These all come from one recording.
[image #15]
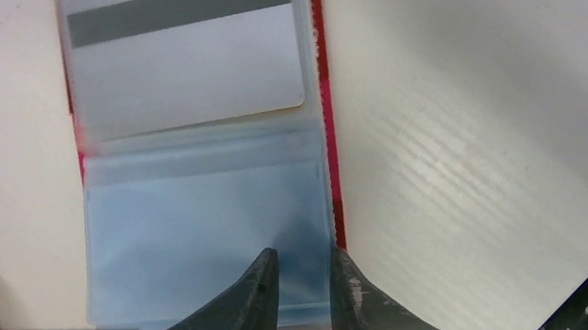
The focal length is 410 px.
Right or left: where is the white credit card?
left
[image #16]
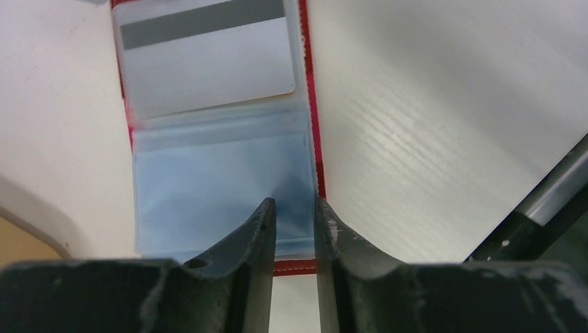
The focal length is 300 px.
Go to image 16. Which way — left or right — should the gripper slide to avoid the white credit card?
right
